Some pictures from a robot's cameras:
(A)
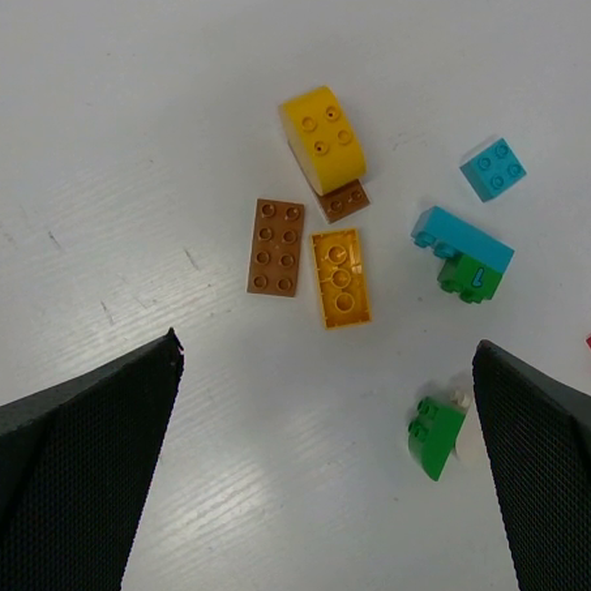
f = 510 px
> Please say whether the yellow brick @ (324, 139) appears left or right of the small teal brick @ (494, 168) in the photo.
left
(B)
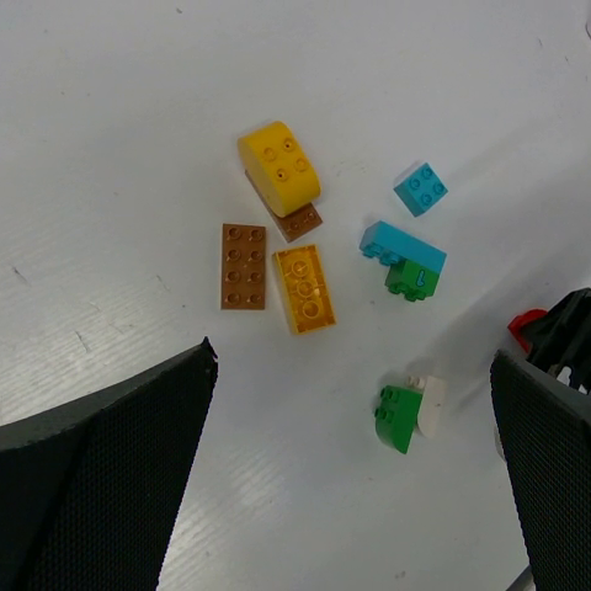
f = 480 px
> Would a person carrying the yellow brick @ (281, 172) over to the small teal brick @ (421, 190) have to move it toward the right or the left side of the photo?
right
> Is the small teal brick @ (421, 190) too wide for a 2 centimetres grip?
yes
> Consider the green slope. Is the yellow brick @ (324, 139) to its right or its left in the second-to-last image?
left
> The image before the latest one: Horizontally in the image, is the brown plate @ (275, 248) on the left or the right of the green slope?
left
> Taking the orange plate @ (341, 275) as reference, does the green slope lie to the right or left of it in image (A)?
right
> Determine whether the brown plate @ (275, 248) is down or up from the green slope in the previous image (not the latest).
up
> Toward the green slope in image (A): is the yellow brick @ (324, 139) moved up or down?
down
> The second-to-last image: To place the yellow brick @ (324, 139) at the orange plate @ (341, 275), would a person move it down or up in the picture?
down
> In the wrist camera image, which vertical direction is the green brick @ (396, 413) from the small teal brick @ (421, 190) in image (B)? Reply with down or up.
down
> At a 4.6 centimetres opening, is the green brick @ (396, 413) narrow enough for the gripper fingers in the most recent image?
yes
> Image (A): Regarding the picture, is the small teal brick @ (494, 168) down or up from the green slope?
up
